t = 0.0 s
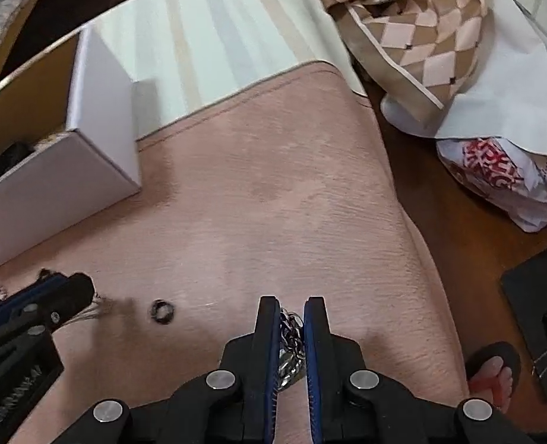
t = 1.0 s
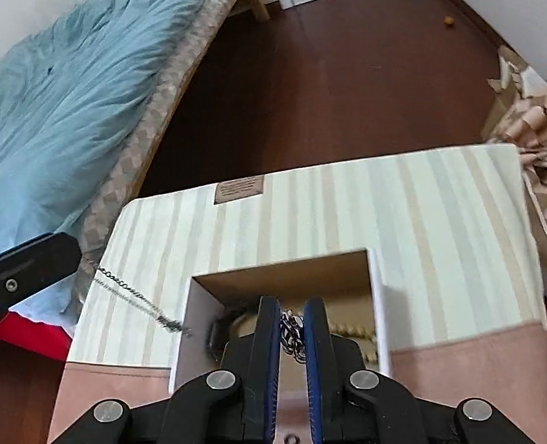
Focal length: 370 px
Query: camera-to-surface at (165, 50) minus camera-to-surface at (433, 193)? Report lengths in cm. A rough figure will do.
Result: 51 cm
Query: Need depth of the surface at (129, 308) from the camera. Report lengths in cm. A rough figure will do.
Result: 45 cm
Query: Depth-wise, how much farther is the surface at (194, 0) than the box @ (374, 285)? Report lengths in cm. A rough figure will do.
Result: 84 cm
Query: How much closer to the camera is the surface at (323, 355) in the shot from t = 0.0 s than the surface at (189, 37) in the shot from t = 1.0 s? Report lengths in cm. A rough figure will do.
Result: 97 cm
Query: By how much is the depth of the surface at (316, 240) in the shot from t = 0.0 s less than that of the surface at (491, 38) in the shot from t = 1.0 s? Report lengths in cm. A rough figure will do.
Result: 99 cm
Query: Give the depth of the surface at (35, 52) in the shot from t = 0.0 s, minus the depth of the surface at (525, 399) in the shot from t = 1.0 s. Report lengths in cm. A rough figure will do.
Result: 113 cm
